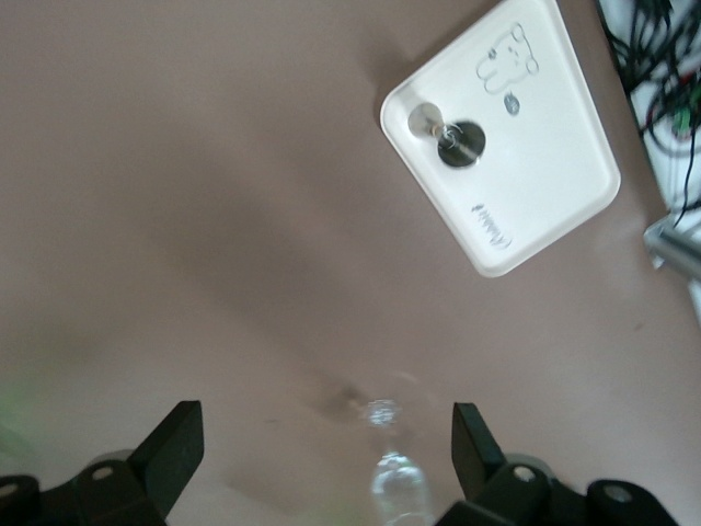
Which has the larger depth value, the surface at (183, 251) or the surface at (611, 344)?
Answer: the surface at (611, 344)
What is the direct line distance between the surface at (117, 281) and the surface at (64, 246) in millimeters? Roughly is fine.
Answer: about 72 mm
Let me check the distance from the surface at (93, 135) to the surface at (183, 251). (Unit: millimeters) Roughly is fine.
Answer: about 160 mm
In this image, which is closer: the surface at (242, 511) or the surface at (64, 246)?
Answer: the surface at (64, 246)
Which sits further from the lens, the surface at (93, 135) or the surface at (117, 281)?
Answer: the surface at (117, 281)
